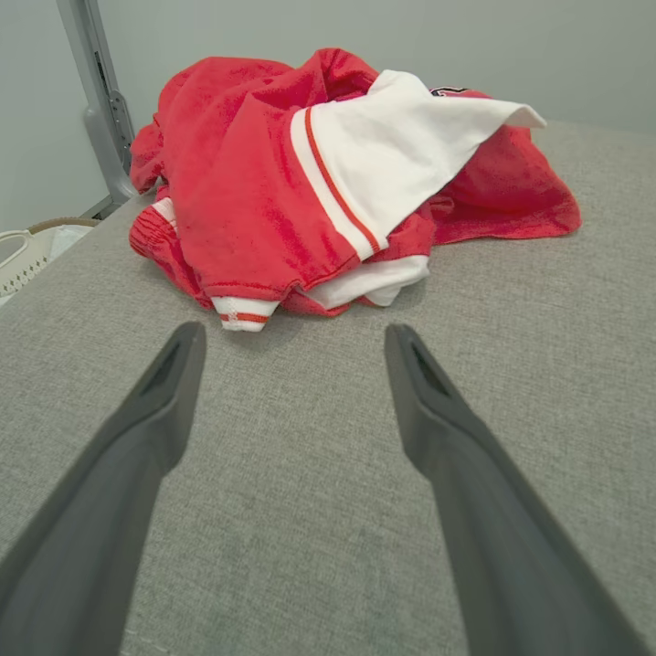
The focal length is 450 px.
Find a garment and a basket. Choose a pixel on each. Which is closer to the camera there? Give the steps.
Garment: pixel (282, 174), depth ≈ 23.2 cm
Basket: pixel (6, 259), depth ≈ 67.4 cm
Compare the depths: 23.2 < 67.4
Closer to the camera: garment
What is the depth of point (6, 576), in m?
0.054
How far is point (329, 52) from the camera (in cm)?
31.7
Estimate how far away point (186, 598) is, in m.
0.153
